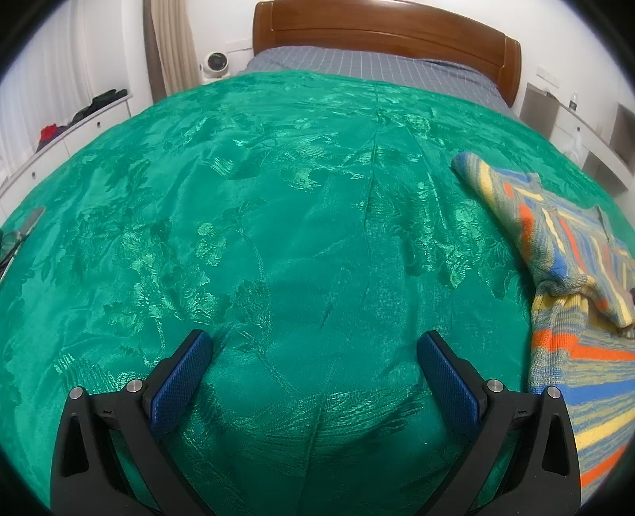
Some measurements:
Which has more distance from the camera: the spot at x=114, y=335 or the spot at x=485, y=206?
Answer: spot at x=485, y=206
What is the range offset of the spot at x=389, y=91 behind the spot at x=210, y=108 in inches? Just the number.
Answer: 6.2
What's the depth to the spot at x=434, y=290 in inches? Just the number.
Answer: 3.9
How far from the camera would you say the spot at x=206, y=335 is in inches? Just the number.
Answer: 3.4
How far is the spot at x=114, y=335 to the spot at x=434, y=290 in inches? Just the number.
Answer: 5.9
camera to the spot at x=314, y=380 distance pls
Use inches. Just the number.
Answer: 3.1
